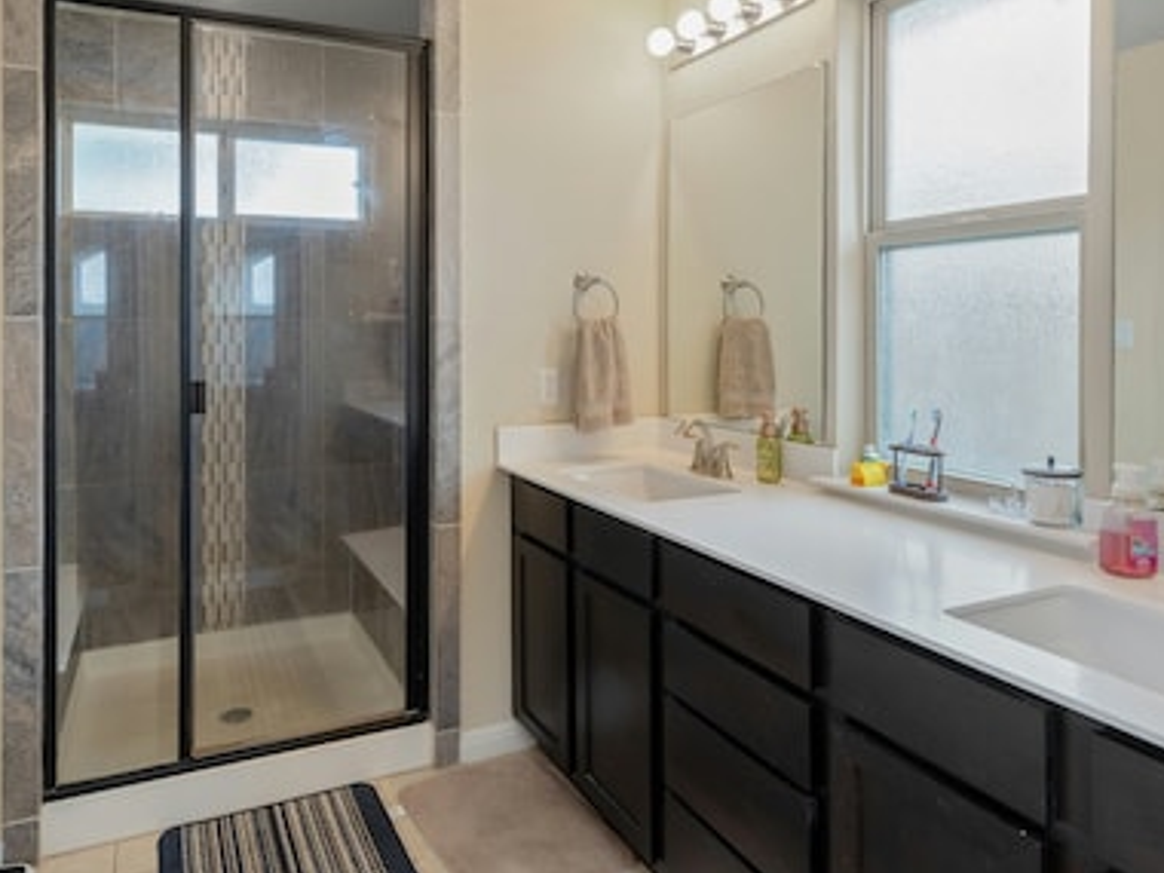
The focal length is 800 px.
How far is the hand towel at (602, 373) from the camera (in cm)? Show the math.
Edge pixels: (597, 316), (603, 430)
Physical size ~ 37.0 cm
Apparent size = sqrt((603 - 597)**2 + (430 - 316)**2) = 114 px
Distance from the camera = focal length * physical size / apparent size = 800 * 37.0 / 114 = 259.6 cm
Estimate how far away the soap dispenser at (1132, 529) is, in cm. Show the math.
Edge pixels: (1130, 465), (1127, 579)
Physical size ~ 20.6 cm
Apparent size = sqrt((1130 - 1127)**2 + (579 - 465)**2) = 114 px
Distance from the camera = focal length * physical size / apparent size = 800 * 20.6 / 114 = 144.6 cm
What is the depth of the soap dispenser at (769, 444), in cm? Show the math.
Edge pixels: (769, 412), (769, 484)
Physical size ~ 21.0 cm
Apparent size = 484 - 412 = 72 px
Distance from the camera = focal length * physical size / apparent size = 800 * 21.0 / 72 = 233.3 cm
